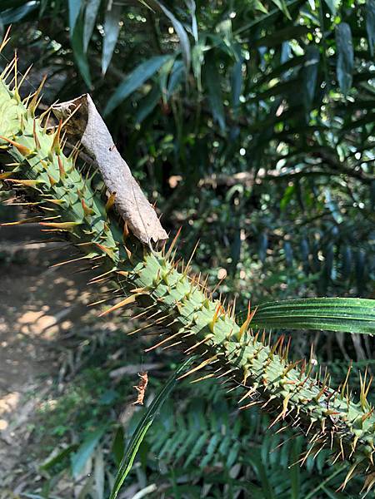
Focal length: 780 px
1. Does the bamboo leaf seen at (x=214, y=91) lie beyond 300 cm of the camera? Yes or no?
no
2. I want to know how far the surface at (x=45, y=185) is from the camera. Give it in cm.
99 cm
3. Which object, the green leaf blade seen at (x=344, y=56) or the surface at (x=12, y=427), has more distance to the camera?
the surface at (x=12, y=427)
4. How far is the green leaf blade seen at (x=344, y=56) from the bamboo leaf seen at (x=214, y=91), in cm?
33 cm
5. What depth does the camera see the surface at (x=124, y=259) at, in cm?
103 cm
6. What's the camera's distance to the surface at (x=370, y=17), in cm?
156 cm
